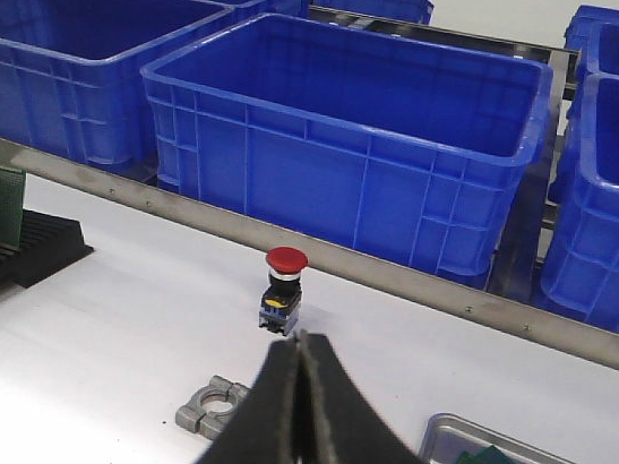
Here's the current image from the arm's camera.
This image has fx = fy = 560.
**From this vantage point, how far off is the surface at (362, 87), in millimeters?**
846 millimeters, roughly.

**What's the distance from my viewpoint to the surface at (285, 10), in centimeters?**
102.0 centimeters from the camera.

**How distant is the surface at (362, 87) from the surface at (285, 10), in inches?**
Straight line: 11.2 inches.

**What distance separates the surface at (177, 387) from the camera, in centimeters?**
That's 45.2 centimeters.

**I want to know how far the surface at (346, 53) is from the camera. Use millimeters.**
That's 834 millimeters.

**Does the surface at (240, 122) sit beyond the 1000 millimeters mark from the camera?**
nope

